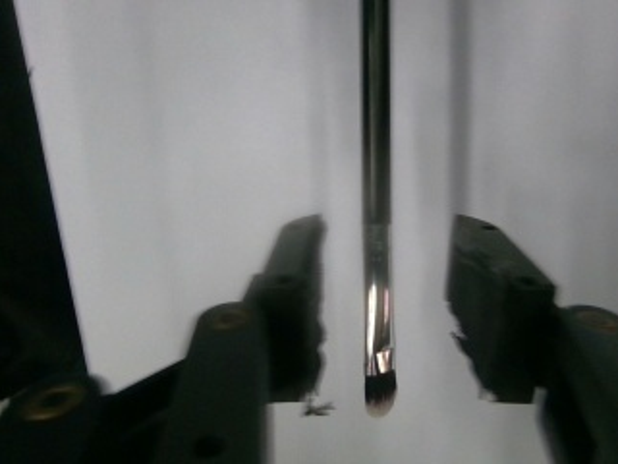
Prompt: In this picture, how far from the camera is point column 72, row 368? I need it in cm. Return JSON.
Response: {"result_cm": 25.0}

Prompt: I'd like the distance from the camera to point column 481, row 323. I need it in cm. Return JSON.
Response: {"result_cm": 8.0}

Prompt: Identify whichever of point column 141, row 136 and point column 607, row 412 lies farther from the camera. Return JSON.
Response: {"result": "point column 141, row 136"}

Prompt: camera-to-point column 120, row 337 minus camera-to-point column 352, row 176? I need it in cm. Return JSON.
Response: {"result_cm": 4.6}

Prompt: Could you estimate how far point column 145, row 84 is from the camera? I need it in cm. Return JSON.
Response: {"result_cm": 20.0}

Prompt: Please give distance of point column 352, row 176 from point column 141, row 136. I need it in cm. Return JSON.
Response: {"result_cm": 10.2}

